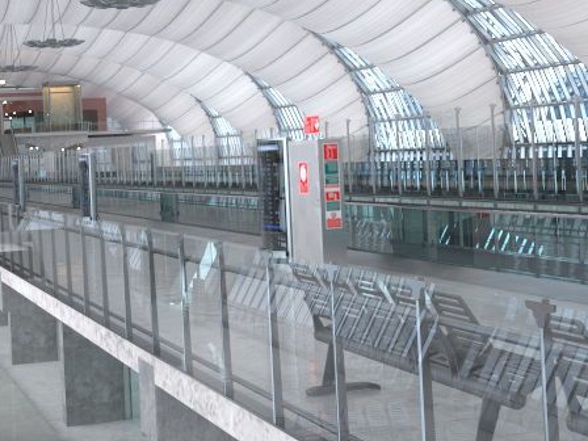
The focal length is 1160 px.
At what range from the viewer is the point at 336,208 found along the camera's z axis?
15.2m

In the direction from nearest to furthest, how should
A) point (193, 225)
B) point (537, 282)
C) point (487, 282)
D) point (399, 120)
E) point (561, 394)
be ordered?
point (561, 394)
point (537, 282)
point (487, 282)
point (399, 120)
point (193, 225)

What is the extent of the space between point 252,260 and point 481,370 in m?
2.74

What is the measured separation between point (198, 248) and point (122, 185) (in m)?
28.2

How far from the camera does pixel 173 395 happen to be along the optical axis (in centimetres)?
939

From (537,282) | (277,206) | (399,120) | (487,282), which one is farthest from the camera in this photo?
(399,120)

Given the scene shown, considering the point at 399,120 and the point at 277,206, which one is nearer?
the point at 277,206

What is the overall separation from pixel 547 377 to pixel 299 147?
1139cm

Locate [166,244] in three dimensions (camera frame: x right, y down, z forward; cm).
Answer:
(-103, 19, 929)

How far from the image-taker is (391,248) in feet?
53.2

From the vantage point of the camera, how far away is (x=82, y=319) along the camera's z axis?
12.8m

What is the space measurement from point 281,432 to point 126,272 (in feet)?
12.7

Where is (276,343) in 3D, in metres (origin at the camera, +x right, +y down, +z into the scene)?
(-0.11, 0.73, 7.07)

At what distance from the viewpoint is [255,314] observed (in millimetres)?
7398

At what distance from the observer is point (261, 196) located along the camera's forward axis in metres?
17.2

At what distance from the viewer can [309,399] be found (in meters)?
6.64

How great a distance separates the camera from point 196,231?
80.3 feet

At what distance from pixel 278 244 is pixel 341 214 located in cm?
180

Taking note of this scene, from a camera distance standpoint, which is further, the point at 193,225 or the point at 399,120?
the point at 193,225

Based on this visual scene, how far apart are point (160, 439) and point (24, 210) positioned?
7169mm

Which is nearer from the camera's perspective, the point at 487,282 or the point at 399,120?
the point at 487,282

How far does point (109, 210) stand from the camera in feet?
107

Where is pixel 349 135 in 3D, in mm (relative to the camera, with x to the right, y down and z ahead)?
(986, -1518, 20875)
